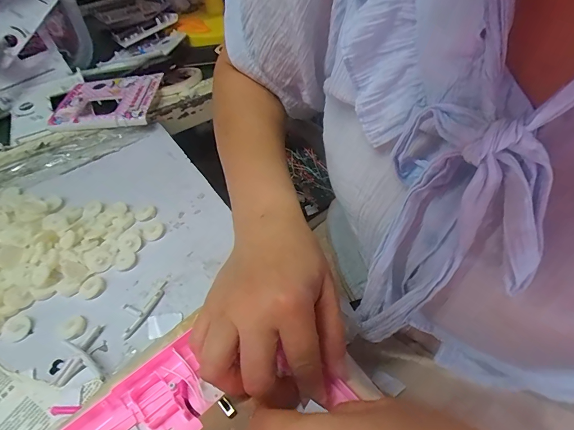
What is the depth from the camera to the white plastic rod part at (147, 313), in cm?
32.6
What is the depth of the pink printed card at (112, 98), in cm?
53.7
